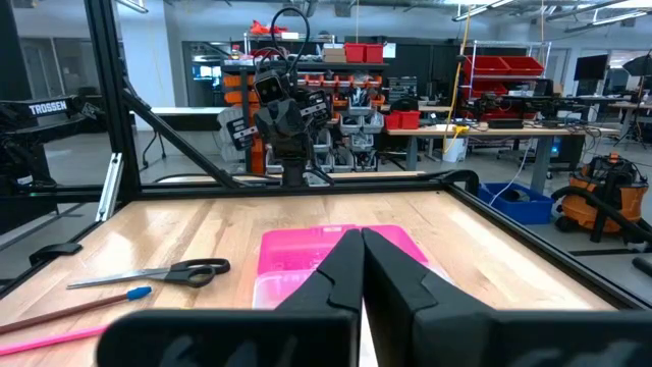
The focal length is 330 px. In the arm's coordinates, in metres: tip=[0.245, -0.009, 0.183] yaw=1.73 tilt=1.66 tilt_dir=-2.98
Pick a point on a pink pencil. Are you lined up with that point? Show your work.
Pink pencil: at (83, 331)
Spot straight below the gripper: below the picture
Error right in the picture ~ -0.252 m
Error up in the picture ~ 0.170 m
Picture right, in the arm's axes = (cos(yaw), sin(yaw)) = (cos(1.73), sin(1.73)) = (-0.159, 0.987)
Picture up, in the arm's axes = (-sin(yaw), cos(yaw)) = (-0.987, -0.159)
Move = error right * picture right + error up * picture up = -0.252 * (-0.159, 0.987) + 0.170 * (-0.987, -0.159) = (-0.128, -0.276) m
Target = tip + move = (0.245, -0.009) + (-0.128, -0.276) = (0.117, -0.285) m
Length of the move = sqrt((-0.128)**2 + (-0.276)**2) = 0.304 m
Lined up (within 0.02 m)? 0.304 >= 0.02, so no
